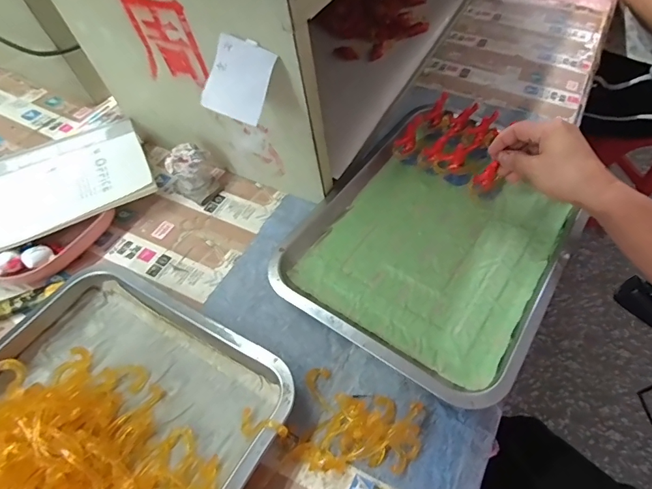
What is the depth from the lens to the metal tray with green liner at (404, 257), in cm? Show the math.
Edges: (288, 237), (530, 345)
Physical size across the view ≈ 28.5 cm
Size in pixels = √((530 − 288)² + (345 − 237)²) = 265 px
Focal length ≈ 410 px
Depth = focal length × physical size ÷ size in pixels = 410 × 28.5 ÷ 265 = 44.1 cm
